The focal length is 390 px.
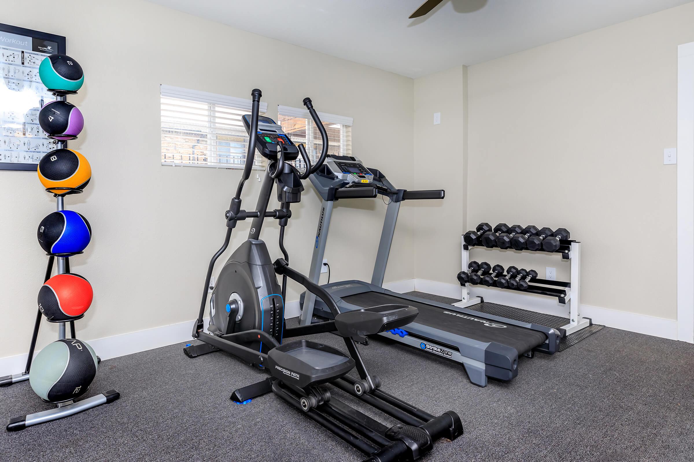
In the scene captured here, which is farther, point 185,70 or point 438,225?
point 438,225

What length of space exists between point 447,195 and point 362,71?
1.63 m

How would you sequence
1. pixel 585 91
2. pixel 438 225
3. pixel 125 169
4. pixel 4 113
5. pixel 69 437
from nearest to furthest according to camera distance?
pixel 69 437
pixel 4 113
pixel 125 169
pixel 585 91
pixel 438 225

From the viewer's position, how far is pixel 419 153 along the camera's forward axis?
15.3 feet

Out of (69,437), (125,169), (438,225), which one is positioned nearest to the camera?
(69,437)

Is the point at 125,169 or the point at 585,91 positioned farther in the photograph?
the point at 585,91

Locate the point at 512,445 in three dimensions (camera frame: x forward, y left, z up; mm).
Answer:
(1677, -706, -913)

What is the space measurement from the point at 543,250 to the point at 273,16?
2922 millimetres

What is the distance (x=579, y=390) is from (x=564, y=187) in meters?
2.03

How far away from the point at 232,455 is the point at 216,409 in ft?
1.41

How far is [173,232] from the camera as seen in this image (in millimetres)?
3004

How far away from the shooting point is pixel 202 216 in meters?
3.15

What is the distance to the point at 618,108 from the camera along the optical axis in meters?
3.27

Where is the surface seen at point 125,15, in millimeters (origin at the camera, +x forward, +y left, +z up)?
(2736, 1539, 1499)

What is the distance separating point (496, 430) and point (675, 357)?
176 cm

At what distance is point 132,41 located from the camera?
2.77m

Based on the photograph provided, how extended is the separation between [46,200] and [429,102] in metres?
3.75

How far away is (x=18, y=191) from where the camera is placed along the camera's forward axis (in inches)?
94.6

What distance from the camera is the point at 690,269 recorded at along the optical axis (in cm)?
294

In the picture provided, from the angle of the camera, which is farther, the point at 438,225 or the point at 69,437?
the point at 438,225

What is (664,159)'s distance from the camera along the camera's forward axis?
304cm

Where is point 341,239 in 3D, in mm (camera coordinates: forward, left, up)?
(4082, 55, -85)

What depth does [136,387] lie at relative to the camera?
89.0 inches
